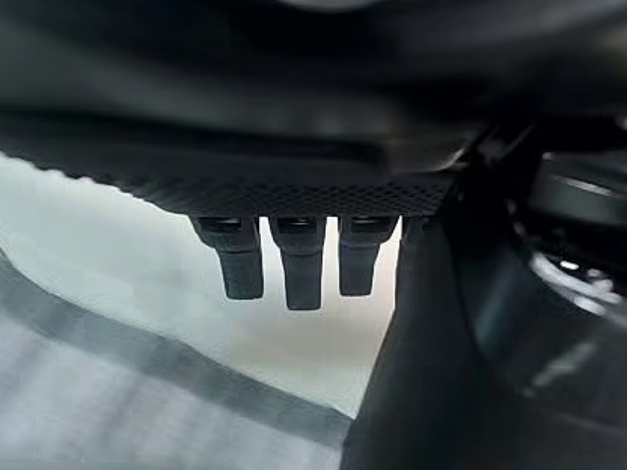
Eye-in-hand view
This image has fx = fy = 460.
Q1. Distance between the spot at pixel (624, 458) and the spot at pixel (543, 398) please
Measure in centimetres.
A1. 1.3 cm

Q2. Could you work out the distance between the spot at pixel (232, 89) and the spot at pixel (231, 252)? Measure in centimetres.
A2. 7.8 cm

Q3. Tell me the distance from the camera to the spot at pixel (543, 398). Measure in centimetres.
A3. 5.8 cm

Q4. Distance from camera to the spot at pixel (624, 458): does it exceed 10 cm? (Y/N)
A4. N

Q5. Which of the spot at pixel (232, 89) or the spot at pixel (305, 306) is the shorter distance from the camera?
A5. The spot at pixel (232, 89)

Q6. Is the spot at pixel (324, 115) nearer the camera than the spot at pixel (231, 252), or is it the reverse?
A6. The spot at pixel (324, 115)

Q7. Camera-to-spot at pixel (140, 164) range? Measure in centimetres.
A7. 7.3 cm

